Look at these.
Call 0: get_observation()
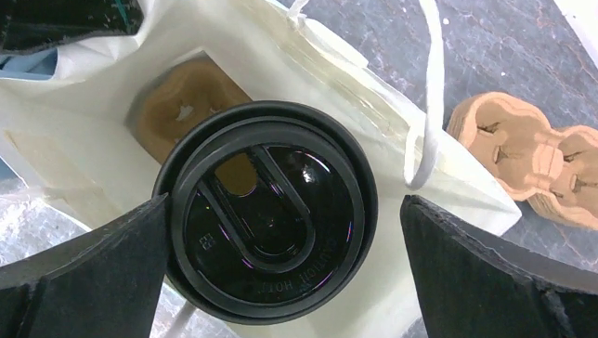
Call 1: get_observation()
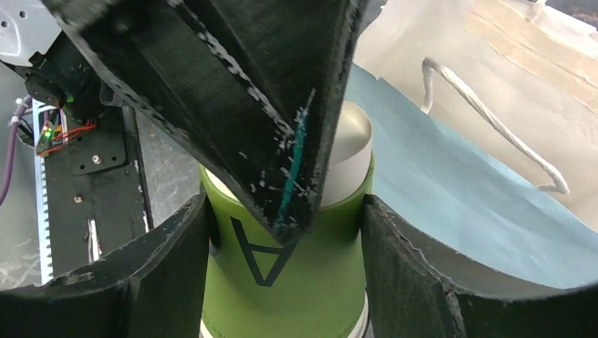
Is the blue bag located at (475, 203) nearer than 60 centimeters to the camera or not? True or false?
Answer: true
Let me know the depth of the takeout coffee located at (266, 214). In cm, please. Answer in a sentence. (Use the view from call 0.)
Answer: The depth of the takeout coffee located at (266, 214) is 15.2 centimeters.
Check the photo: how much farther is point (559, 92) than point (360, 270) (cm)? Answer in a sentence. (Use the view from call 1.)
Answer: Behind point (360, 270), at a greater camera distance, sits point (559, 92), by 15.6 centimeters.
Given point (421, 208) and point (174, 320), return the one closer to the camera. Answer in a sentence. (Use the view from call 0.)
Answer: In the depth comparison of point (421, 208) and point (174, 320), the closer one is point (421, 208).
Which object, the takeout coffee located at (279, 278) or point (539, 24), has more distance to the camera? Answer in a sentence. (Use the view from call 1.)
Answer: Comparing point (539, 24) and the takeout coffee located at (279, 278), the more distant object is point (539, 24).
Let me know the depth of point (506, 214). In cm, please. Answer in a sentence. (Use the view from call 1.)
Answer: The distance between the lens and point (506, 214) is 25.6 centimeters.
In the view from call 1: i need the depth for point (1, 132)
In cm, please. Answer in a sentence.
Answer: Seen from the camera, point (1, 132) lies at a depth of 52.0 centimeters.
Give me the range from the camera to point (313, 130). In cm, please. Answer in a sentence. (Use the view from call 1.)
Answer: The camera is separated from point (313, 130) by 10.1 centimeters.
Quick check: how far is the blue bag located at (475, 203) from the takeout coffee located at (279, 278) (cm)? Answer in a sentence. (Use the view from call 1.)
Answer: The segment joining the blue bag located at (475, 203) and the takeout coffee located at (279, 278) has a length of 18.6 centimeters.
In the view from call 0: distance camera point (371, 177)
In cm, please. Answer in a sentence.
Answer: Point (371, 177) is at a depth of 15.1 centimeters.
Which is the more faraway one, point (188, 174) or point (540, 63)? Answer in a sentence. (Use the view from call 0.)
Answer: Between point (188, 174) and point (540, 63), the object deeper in the scene is point (540, 63).
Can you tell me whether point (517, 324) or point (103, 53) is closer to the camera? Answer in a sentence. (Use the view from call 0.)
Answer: Comparing point (517, 324) and point (103, 53), the smaller distance from the camera belongs to point (517, 324).
